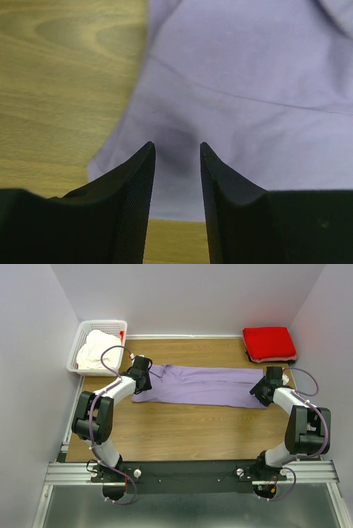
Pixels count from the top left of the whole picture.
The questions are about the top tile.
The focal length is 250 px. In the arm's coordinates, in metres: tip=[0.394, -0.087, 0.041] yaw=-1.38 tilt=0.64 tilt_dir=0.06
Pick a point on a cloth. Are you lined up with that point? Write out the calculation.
Cloth: pixel (253, 70)
Spot straight below the gripper: (174, 138)
Gap right in the image: about 0.050 m
Gap up in the image: about 0.045 m
Image right, in the arm's axes = (cos(yaw), sin(yaw)) = (cos(-1.38), sin(-1.38)) = (0.190, -0.982)
Image up, in the arm's axes = (-sin(yaw), cos(yaw)) = (0.982, 0.190)
Move = gap right * image right + gap up * image up = 0.050 * (0.190, -0.982) + 0.045 * (0.982, 0.190) = (0.054, -0.041) m
Target = tip + move = (0.394, -0.087) + (0.054, -0.041) = (0.448, -0.128) m
Distance to move = sqrt(0.054^2 + (-0.041)^2) = 0.068 m
Lined up (within 0.02 m)? 0.068 >= 0.02, so no
